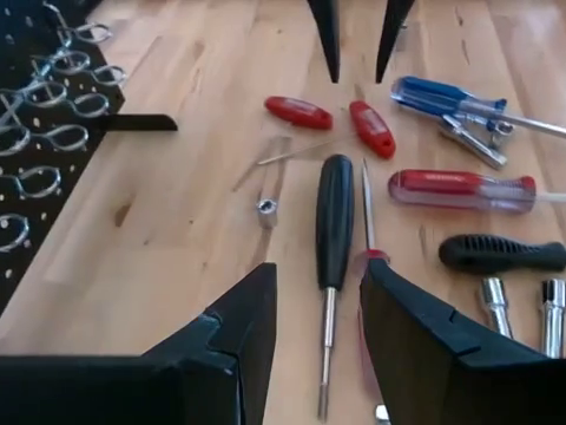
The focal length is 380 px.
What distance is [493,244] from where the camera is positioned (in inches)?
10.15

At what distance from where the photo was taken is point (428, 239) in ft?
0.963

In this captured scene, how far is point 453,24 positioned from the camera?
1.593 ft

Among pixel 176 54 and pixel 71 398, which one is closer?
pixel 71 398

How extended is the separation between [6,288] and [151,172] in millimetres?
151

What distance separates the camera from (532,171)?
32.5 cm

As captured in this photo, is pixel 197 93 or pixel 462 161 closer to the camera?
pixel 462 161

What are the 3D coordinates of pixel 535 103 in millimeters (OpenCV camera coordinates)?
(255, -110, 380)

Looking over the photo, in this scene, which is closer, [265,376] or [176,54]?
[265,376]

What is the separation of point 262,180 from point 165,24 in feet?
1.137

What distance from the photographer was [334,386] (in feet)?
0.768

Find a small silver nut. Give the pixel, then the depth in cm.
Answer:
(267, 207), 30.6 cm

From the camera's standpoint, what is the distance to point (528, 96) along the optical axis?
1.269ft

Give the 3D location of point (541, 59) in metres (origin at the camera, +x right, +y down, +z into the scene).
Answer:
(0.291, -0.172, 0.423)

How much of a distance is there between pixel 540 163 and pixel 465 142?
0.065 meters

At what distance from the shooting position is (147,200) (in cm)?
34.2

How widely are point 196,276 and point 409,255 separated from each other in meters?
0.162

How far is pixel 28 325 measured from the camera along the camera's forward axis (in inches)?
10.88
